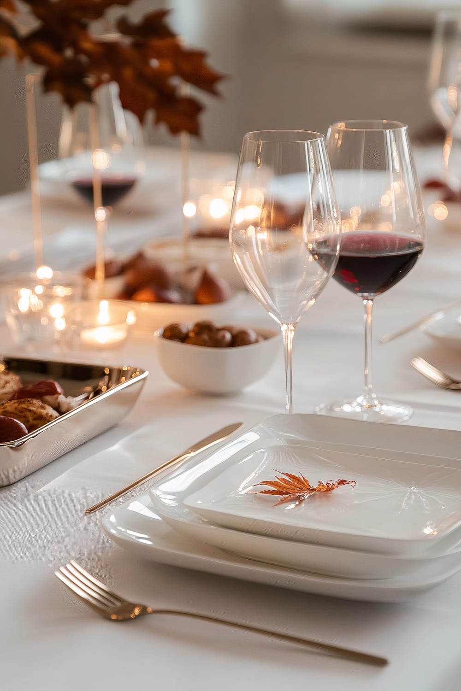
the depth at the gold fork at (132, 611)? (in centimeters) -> 69 centimeters
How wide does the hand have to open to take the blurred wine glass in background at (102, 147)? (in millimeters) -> 92 millimeters
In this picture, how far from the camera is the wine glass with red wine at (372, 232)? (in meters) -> 0.93 meters
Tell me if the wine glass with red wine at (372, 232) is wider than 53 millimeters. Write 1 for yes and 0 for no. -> 1
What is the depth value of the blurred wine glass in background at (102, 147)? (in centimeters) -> 132 centimeters
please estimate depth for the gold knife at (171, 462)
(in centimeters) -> 85 centimeters
